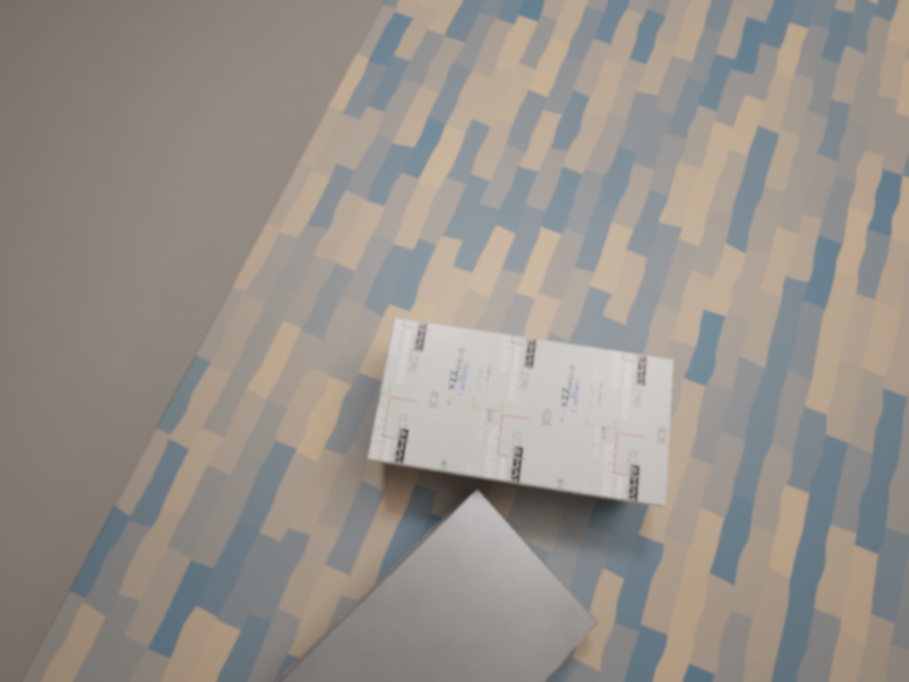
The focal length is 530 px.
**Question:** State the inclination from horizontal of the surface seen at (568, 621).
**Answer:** 0°.

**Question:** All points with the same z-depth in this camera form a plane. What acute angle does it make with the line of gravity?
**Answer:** 75°.

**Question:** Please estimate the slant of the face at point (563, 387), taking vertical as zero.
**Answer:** 90°.

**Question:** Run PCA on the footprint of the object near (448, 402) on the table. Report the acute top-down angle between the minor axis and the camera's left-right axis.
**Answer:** 83°.

